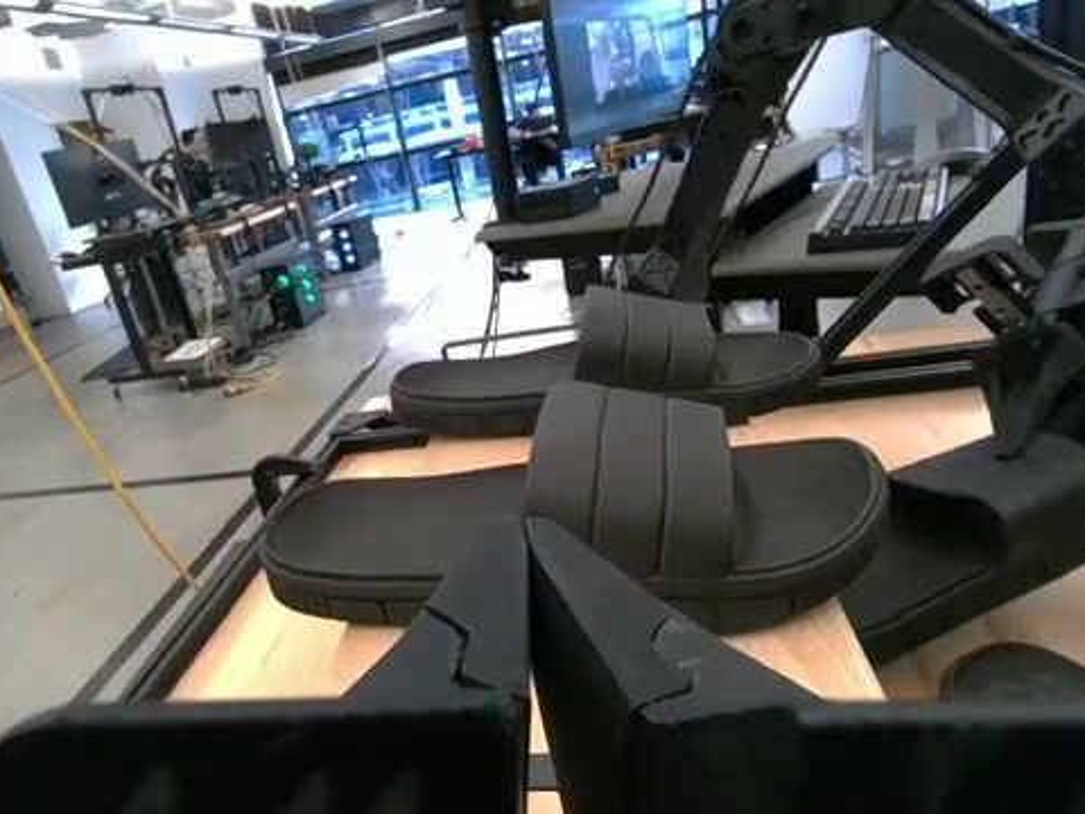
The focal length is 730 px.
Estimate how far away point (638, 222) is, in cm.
102.5
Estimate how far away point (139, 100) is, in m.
3.91
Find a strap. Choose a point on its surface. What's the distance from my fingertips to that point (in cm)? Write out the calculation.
Where the fingertips would meet: at (521, 542), depth ≈ 11.0 cm
Strap: at (645, 338), depth ≈ 40.6 cm
Ahead = object depth − fingertip depth = 40.6 − 11.0 = 29.6 cm
Right of the fingertips ≈ 9.6 cm
Down from the fingertips ≈ -6.1 cm
Straight-line distance = √(ahead² + right² + down²) = √(29.6² + 9.6² + (-6.1)²) = 31.7 cm
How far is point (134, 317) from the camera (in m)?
3.81
